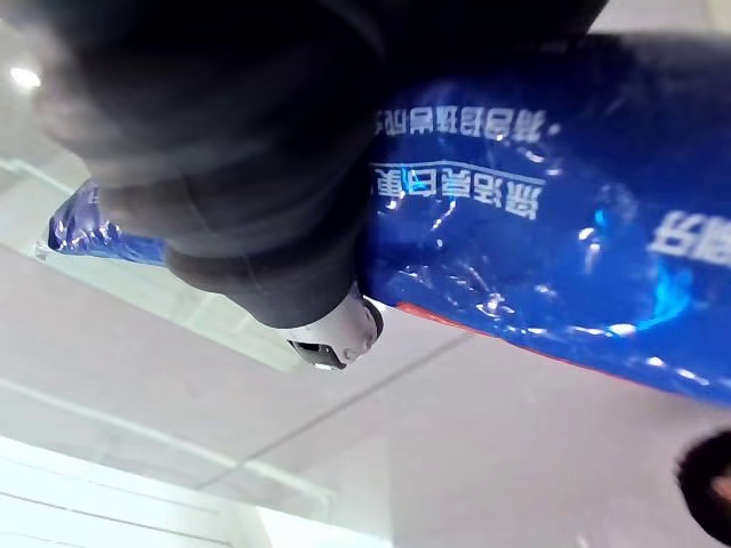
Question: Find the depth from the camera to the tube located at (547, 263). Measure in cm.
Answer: Approximately 6 centimeters.

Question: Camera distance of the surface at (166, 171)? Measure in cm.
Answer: About 6 centimeters from the camera.

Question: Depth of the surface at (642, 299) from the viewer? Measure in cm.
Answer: Looks like 5 centimeters.

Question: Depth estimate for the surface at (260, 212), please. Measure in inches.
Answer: 3 inches.

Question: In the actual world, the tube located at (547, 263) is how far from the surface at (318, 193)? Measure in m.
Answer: About 0.04 meters apart.

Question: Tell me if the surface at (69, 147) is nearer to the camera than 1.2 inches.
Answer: no

